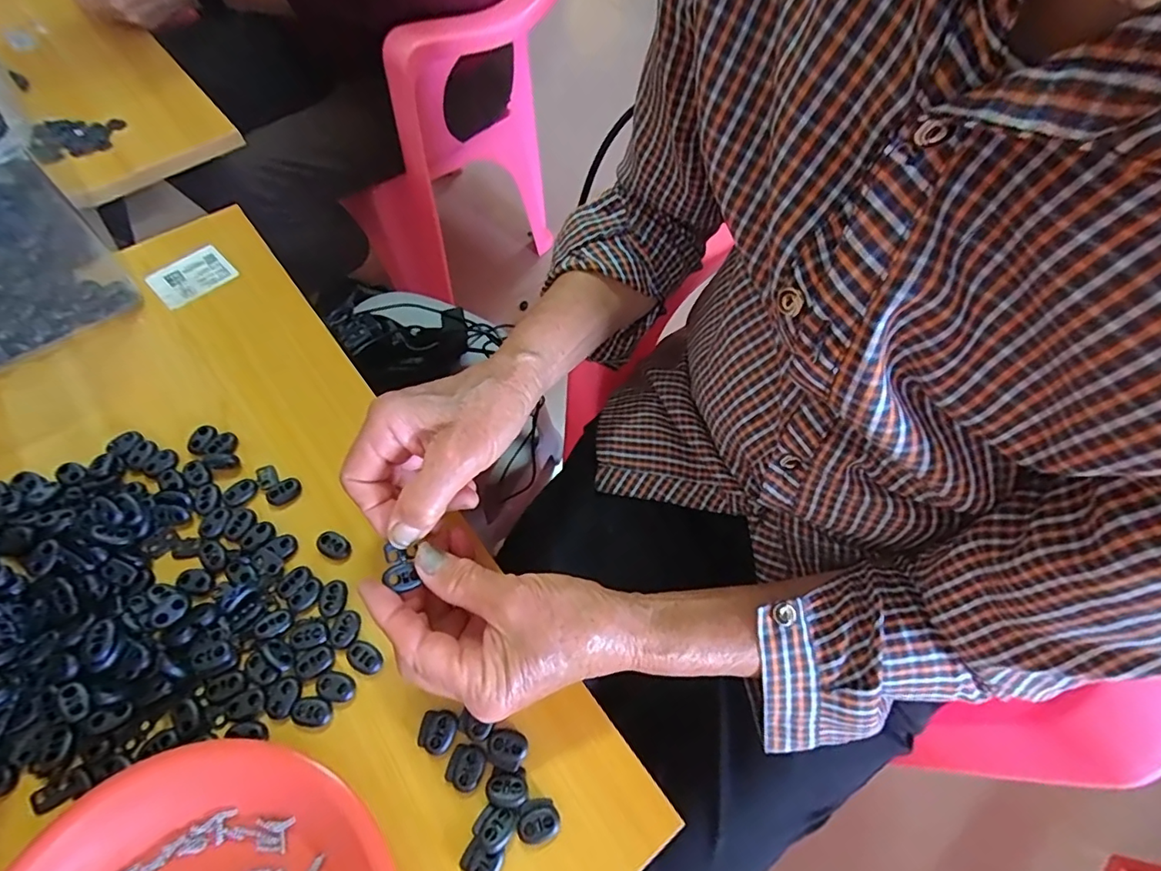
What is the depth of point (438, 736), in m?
0.29
